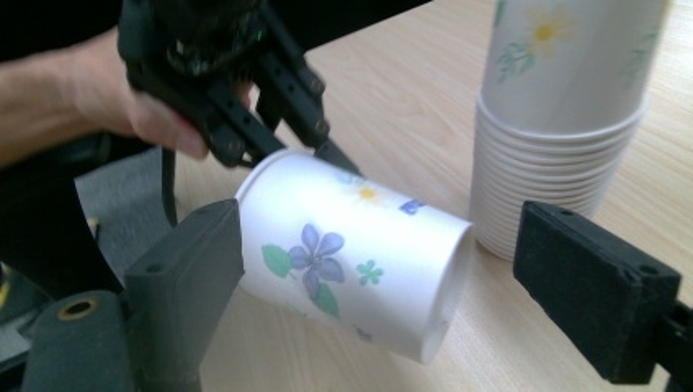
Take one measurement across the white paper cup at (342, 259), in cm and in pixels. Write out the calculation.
Actual size: about 5.5 cm
Edges: (319, 318), (373, 183)
Apparent size = sqrt((373 - 319)^2 + (318 - 183)^2) = 145 px
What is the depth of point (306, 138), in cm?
18.3
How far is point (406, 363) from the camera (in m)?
0.200
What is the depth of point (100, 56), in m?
0.183
